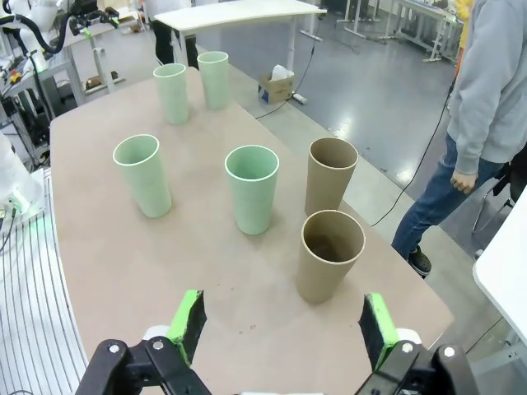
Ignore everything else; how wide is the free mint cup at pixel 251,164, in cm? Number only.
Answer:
7.1
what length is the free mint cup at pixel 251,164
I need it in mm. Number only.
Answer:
163
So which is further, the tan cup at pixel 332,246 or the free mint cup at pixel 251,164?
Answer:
free mint cup
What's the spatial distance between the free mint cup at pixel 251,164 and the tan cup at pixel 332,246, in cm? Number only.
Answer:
20.5
